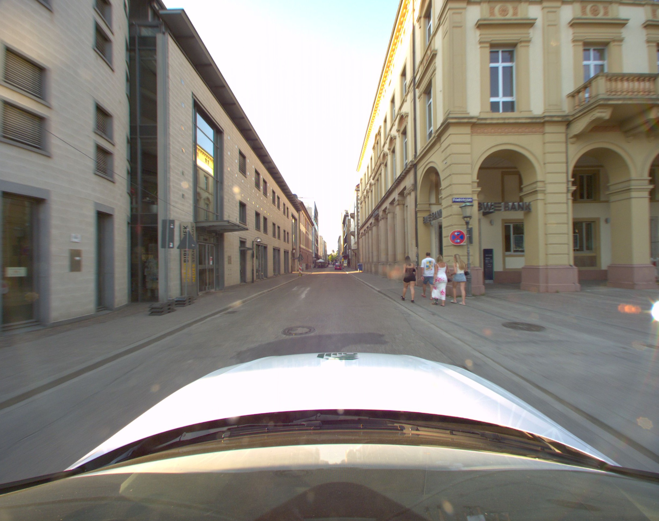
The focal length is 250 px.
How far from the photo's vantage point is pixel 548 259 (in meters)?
10.1

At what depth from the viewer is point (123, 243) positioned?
864 cm

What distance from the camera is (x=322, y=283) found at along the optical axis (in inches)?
690

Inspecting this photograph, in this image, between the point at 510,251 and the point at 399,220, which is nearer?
the point at 510,251

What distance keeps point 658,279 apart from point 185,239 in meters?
20.9

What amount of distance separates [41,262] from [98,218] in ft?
5.99

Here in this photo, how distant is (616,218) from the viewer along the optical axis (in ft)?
35.3

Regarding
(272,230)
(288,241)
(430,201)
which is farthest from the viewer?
(288,241)

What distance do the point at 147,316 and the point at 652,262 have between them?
2151 cm

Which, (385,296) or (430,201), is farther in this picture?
(430,201)

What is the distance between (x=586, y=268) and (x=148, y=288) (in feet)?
77.0

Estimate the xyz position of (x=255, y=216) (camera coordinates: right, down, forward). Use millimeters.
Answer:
(-6690, -3554, 20879)

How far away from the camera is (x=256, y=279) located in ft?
68.0

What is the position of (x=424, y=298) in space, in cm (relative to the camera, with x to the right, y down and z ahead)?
(339, 145, 921)

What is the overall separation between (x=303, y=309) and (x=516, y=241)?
13874mm

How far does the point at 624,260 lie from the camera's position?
10.5 m

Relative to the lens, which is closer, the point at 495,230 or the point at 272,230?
the point at 495,230

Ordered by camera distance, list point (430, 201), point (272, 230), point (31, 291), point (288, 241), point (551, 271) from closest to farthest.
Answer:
point (31, 291), point (551, 271), point (430, 201), point (272, 230), point (288, 241)

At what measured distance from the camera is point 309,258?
6695cm

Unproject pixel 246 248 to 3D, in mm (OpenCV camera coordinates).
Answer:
(-6127, -747, 17317)

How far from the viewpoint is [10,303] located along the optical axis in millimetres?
5417

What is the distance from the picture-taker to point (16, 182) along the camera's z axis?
550 cm

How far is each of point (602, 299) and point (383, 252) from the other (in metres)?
16.5
